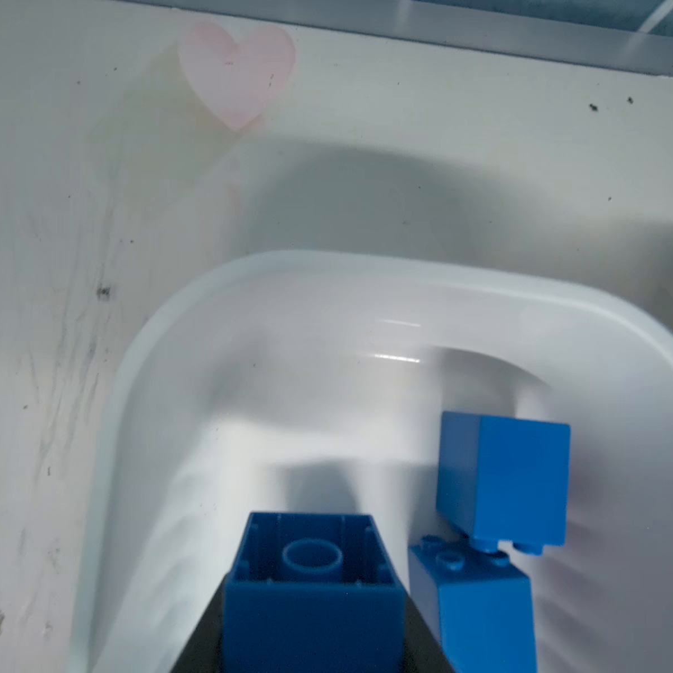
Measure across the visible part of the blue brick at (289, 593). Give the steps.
Actual size ≈ 3.2 cm
Edges: (224, 592), (405, 596)
Size in the image = √((405 − 224)² + (596 − 592)²) = 181 px
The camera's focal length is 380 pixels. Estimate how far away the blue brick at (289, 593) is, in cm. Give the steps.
Depth = focal length × actual size / size in the image = 380 × 3.2 / 181 = 6.7 cm
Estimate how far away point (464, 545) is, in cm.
14.0
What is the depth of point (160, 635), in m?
0.14
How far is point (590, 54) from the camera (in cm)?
18.6
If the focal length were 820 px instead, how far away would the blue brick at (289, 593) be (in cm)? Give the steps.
Depth = focal length × actual size / size in the image = 820 × 3.2 / 181 = 14.5 cm
